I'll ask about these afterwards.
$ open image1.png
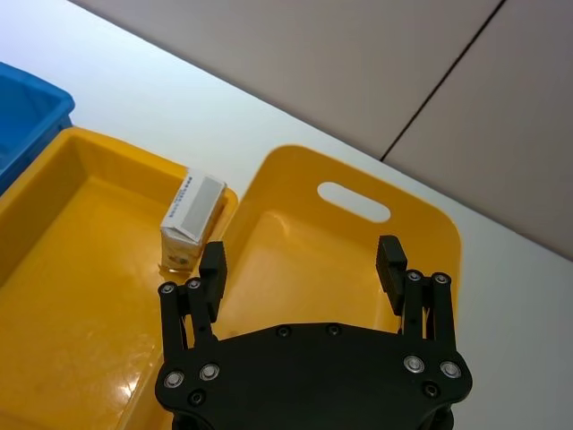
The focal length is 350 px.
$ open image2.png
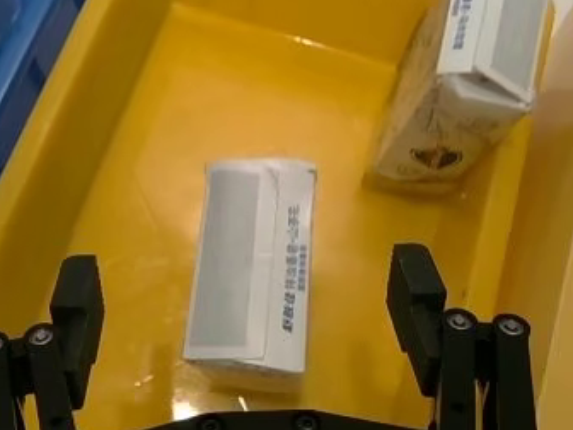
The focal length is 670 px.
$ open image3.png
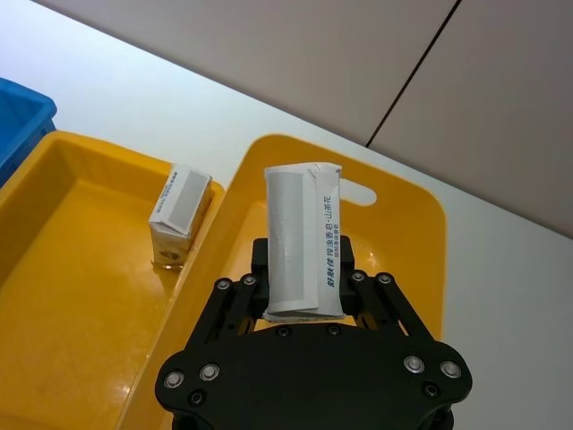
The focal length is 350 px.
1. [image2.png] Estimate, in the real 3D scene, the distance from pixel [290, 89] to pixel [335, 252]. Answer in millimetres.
82
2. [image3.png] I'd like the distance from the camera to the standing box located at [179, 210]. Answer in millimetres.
280
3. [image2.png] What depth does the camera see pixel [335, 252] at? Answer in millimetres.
300
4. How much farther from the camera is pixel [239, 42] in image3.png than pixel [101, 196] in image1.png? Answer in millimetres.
57
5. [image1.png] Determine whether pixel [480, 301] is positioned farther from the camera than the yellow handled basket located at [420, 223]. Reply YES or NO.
YES
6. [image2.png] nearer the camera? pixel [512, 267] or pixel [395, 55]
pixel [512, 267]
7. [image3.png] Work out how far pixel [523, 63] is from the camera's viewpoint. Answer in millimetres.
320
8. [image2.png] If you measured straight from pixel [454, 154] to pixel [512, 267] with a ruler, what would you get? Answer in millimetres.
51
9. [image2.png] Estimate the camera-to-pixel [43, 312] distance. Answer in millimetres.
281
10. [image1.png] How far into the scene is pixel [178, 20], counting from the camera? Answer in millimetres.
443
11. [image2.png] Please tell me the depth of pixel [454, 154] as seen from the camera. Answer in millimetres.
260
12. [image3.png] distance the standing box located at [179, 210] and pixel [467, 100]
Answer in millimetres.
316
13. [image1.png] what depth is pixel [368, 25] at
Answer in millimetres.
346
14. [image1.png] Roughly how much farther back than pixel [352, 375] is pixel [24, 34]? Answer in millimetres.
338
